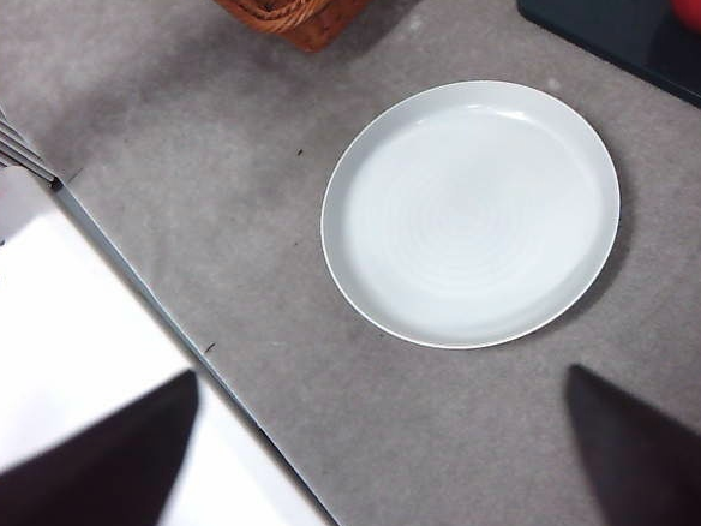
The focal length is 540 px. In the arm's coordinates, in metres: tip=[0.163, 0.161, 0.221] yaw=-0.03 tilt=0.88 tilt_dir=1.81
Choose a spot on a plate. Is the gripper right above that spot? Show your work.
Plate: at (471, 213)
Spot straight below the gripper: (495, 468)
Gap right in the picture ≈ -0.001 m
Gap up in the picture ≈ 0.153 m
Picture right, in the arm's axes = (cos(yaw), sin(yaw)) = (cos(-0.03), sin(-0.03)) = (1.000, -0.030)
Picture up, in the arm's axes = (-sin(yaw), cos(yaw)) = (0.030, 1.000)
Move = gap right × picture right + gap up × picture up = -0.001 × (1.000, -0.030) + 0.153 × (0.030, 1.000) = (0.004, 0.153) m
Target = tip + move = (0.163, 0.161) + (0.004, 0.153) = (0.167, 0.314) m
Length of the move = √(0.004² + 0.153²) = 0.153 m
Lined up (within 0.02 m)? 0.153 ≥ 0.02, so no
